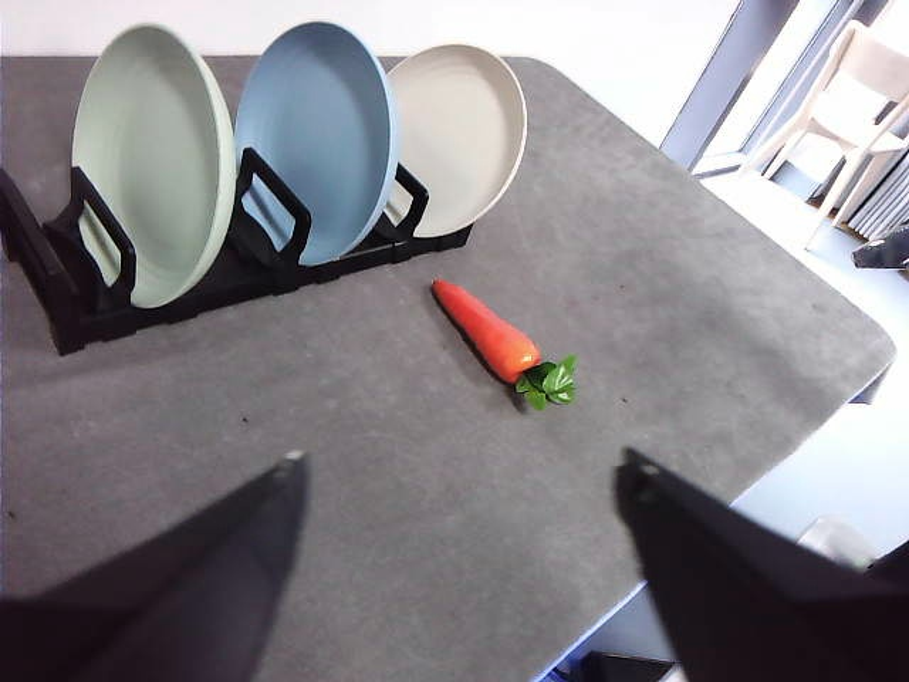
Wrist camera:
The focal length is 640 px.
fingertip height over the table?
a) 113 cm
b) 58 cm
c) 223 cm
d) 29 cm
d) 29 cm
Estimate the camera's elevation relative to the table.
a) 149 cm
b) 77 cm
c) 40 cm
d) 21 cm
c) 40 cm
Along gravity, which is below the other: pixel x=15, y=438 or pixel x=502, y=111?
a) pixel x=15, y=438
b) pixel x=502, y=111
a) pixel x=15, y=438
